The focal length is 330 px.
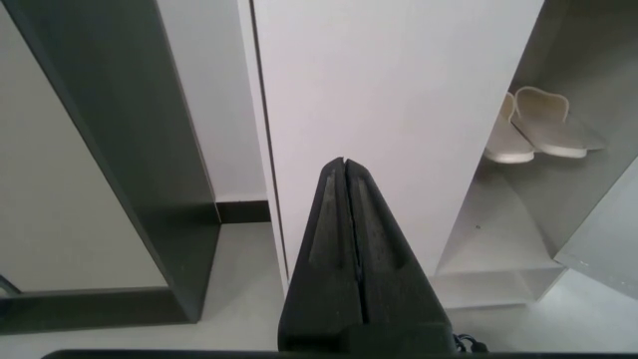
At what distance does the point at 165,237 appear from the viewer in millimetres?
515

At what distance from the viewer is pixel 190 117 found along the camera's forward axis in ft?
2.056

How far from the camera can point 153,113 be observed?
0.482 metres

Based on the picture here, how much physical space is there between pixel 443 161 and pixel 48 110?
416 millimetres

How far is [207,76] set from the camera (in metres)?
0.582

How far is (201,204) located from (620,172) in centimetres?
68.6

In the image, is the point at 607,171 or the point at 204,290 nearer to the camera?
the point at 607,171

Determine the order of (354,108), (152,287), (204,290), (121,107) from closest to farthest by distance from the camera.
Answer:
(354,108) < (121,107) < (152,287) < (204,290)

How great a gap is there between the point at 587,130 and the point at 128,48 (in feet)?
2.152

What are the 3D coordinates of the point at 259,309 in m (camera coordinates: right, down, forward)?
(-0.112, 0.255, 0.669)

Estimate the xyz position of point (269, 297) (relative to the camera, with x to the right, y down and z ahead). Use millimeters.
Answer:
(-94, 236, 687)

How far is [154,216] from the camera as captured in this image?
479mm

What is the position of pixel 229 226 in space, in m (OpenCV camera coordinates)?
(-0.209, 0.106, 0.812)

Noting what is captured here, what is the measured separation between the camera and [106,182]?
0.389 m

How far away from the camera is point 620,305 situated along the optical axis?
664mm

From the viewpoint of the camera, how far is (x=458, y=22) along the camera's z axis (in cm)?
28.6

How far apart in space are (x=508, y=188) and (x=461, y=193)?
1.157 feet

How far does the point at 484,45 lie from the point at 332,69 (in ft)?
0.457

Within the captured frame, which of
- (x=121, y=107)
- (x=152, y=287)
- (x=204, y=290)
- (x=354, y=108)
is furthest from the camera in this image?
(x=204, y=290)

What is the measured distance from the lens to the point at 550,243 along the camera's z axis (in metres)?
0.581

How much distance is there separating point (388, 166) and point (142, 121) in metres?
0.333

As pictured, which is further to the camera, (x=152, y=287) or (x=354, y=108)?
(x=152, y=287)

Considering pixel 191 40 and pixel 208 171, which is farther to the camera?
pixel 208 171
